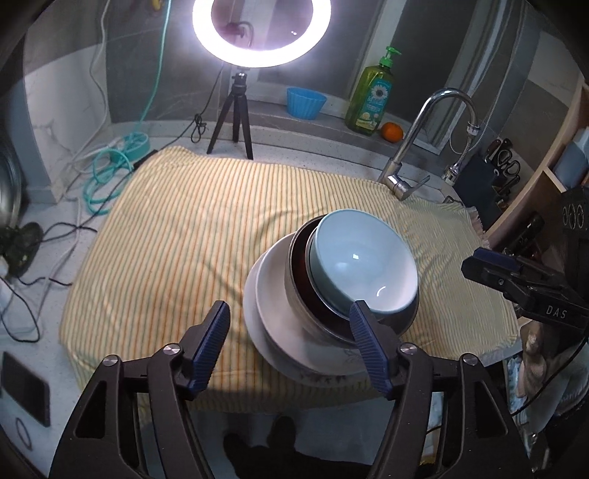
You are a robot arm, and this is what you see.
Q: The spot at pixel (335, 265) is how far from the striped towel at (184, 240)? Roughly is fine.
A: About 226 mm.
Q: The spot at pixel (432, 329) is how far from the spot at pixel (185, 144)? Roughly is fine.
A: About 680 mm.
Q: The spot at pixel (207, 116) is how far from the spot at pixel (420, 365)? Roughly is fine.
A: About 641 mm.
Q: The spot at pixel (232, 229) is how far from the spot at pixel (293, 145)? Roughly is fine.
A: About 362 mm.
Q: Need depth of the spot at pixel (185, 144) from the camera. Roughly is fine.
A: Maybe 507 mm.
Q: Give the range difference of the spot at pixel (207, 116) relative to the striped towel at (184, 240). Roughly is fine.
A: The spot at pixel (207, 116) sits 201 mm further back.
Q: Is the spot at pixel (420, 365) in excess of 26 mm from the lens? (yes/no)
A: yes
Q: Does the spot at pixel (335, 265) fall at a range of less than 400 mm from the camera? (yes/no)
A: yes
